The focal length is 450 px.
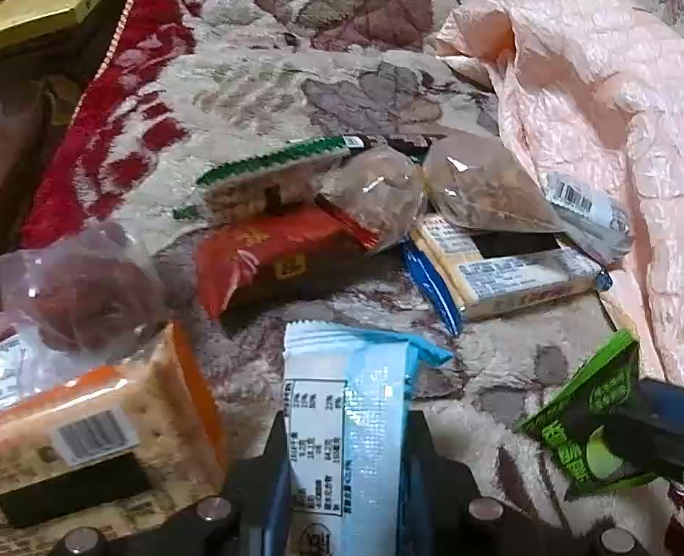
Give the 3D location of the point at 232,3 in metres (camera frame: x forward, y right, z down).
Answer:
(0.344, -0.100, -0.254)

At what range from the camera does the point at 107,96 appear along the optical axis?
0.282 metres

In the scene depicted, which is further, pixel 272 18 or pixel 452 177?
pixel 272 18

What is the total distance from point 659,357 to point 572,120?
6.61 inches

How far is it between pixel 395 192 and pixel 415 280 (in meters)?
0.041

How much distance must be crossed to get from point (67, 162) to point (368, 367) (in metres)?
0.253

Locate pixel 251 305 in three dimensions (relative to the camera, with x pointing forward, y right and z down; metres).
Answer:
(0.173, -0.036, 0.010)

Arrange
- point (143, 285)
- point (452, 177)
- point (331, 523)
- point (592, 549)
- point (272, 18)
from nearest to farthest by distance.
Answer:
point (592, 549) < point (331, 523) < point (143, 285) < point (452, 177) < point (272, 18)

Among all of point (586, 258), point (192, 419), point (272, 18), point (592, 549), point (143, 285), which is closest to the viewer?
point (592, 549)

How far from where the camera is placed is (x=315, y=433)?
9.7cm

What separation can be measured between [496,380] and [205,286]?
12.7 centimetres

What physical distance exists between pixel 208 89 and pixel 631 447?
31.4cm

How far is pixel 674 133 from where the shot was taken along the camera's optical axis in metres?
0.196

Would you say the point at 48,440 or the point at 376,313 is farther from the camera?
the point at 376,313

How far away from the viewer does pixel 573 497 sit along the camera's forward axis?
158 millimetres

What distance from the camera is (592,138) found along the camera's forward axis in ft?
0.837

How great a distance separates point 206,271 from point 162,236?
0.159 feet

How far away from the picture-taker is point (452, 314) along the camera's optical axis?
0.583 ft

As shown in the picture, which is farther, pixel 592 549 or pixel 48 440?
pixel 48 440

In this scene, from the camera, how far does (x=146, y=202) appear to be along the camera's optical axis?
0.216 meters

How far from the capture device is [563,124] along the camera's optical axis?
10.48 inches

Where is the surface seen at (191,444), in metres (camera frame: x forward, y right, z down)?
(0.121, -0.046, 0.049)

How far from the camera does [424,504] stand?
0.081 meters
